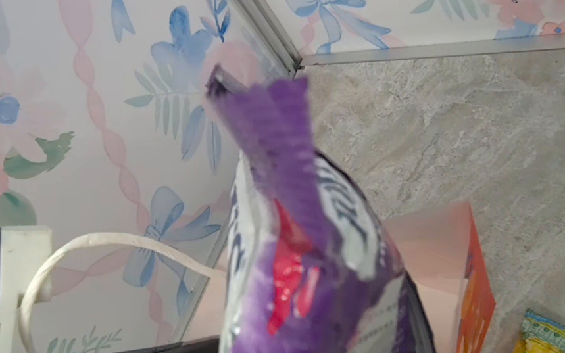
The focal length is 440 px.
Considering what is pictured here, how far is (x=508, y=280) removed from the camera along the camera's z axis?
442 millimetres

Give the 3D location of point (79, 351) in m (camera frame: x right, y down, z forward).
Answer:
(-0.270, 0.218, 0.584)

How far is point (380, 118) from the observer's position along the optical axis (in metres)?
0.635

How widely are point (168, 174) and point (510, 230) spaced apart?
0.463 meters

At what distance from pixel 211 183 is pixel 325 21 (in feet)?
1.026

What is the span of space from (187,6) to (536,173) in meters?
0.517

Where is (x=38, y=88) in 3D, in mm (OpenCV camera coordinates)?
(-285, -96, 515)

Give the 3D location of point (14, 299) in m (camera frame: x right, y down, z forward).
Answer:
(-0.113, 0.048, 0.184)

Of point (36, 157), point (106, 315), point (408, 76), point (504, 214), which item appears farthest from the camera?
point (408, 76)

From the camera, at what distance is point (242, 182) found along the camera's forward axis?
92mm

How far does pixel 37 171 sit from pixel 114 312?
0.708 feet

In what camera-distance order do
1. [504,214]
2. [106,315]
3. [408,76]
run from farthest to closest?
1. [408,76]
2. [106,315]
3. [504,214]

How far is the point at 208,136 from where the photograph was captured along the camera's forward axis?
0.722 metres

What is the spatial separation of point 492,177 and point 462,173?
0.035 metres

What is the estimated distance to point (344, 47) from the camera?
766mm

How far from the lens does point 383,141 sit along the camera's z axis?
61.1cm

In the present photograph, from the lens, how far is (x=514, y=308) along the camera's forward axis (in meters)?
0.427

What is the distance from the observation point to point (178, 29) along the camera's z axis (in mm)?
664

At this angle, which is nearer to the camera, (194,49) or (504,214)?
(504,214)

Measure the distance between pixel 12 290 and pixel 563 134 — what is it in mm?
524

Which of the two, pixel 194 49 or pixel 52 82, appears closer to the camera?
pixel 52 82

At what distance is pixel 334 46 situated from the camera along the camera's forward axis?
0.771 m

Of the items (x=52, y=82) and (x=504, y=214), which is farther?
(x=52, y=82)
